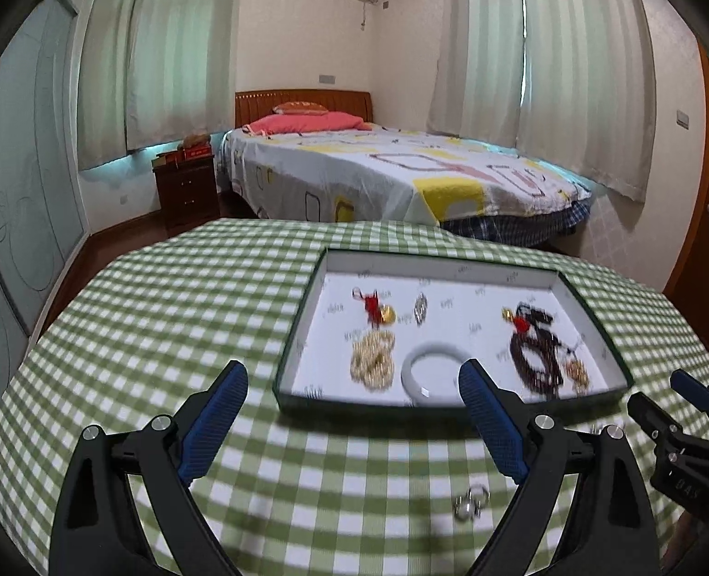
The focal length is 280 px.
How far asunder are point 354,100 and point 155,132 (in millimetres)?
1850

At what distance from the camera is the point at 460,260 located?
1.096 feet

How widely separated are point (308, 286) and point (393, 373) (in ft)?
0.378

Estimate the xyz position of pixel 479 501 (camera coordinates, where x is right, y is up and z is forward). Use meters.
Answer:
(0.083, -0.141, 0.133)

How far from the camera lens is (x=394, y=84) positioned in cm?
210.7

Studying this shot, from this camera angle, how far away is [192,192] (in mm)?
1701

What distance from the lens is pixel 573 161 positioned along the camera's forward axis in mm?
1102

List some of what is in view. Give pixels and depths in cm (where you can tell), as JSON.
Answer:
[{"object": "red-knot gold charm", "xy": [377, 310], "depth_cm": 28.1}, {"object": "dark nightstand", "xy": [187, 193], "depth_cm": 167.8}, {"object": "bed", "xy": [400, 184], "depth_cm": 52.6}, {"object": "pale bangle", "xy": [434, 366]}, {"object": "pearl necklace", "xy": [372, 359]}, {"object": "shallow dark-rimmed tray", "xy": [354, 403], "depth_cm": 16.7}]

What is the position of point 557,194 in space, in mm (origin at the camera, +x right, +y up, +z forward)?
(884, 405, 950)

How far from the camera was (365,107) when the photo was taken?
242.9 cm

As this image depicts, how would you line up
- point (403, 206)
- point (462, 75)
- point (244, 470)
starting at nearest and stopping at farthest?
1. point (244, 470)
2. point (403, 206)
3. point (462, 75)

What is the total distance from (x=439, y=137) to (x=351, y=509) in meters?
2.076

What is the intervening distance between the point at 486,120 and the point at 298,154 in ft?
4.574

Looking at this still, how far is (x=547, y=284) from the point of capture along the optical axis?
0.333 meters

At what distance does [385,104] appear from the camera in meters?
2.303

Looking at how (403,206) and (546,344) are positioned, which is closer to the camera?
(546,344)

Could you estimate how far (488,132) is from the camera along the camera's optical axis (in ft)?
4.967

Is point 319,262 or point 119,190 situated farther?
point 119,190
